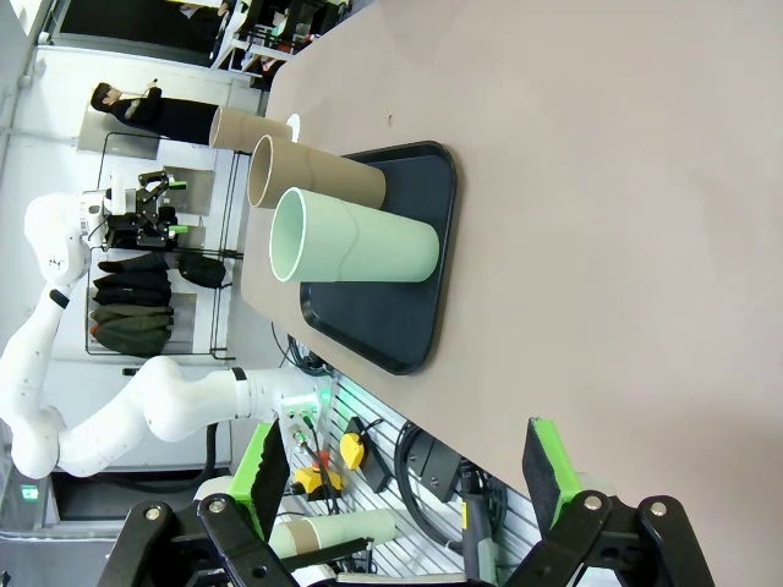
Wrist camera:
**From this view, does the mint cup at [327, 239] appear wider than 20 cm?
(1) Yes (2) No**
2

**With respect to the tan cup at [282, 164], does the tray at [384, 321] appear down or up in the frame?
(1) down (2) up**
1

